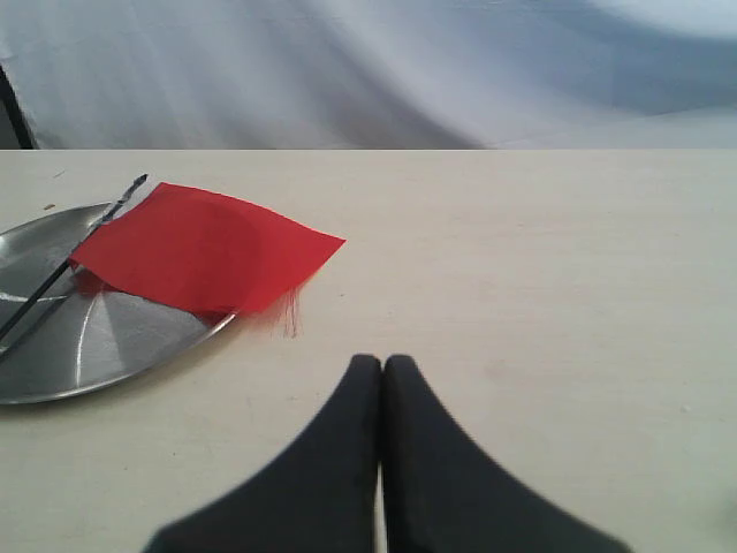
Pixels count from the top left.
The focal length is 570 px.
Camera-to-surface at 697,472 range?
30.1 centimeters.

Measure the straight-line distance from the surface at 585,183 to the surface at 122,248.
45.1 centimeters.

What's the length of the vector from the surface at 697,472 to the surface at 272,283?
29.6 centimeters.

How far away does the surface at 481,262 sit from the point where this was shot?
47.5 centimeters.

